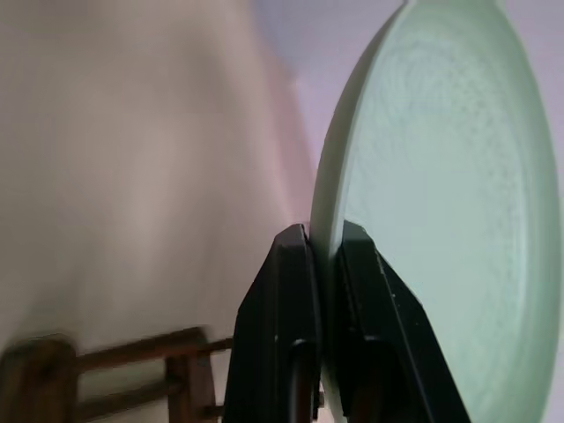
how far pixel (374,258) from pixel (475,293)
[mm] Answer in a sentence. Pixel (374,258) and pixel (475,293) sit about 127 millimeters from each other.
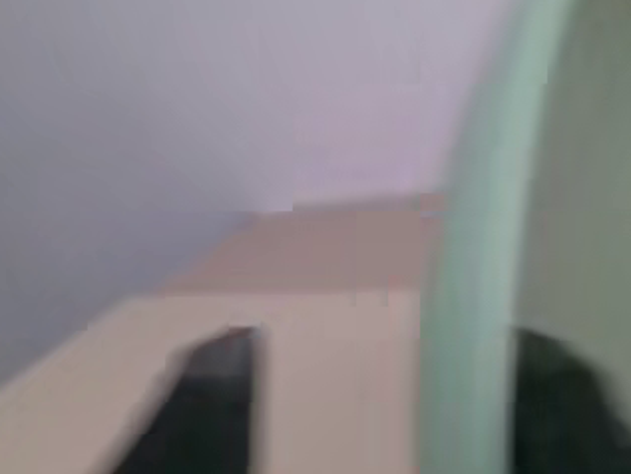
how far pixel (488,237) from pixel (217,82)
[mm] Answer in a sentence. Pixel (488,237) and pixel (217,82) sit about 802 millimeters from each other.
